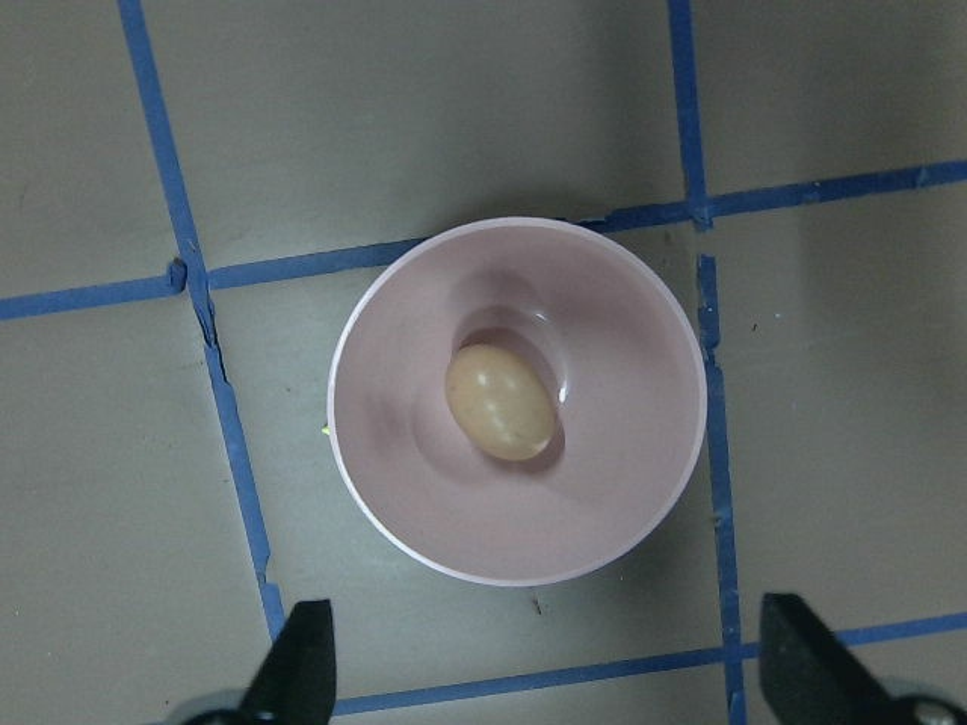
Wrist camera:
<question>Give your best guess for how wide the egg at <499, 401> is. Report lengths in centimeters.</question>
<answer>It measures about 4.1 centimeters.</answer>
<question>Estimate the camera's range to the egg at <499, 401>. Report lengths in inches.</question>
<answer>That's 12.1 inches.</answer>
